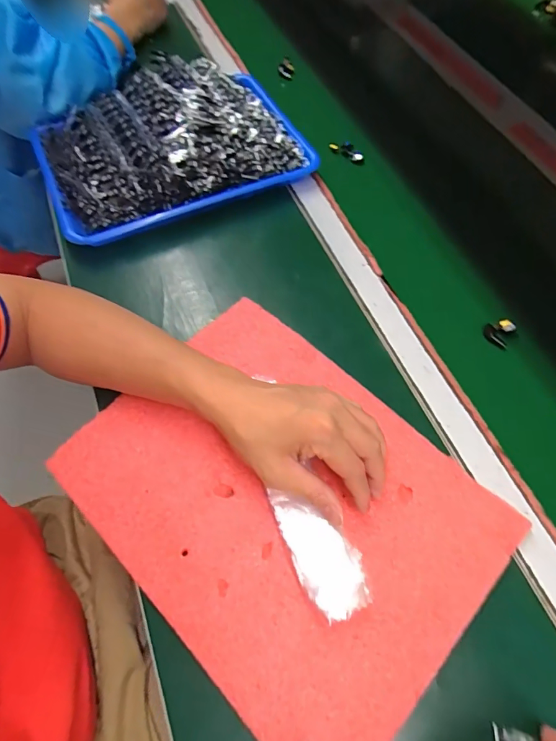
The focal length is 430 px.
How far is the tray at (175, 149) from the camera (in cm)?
56.5
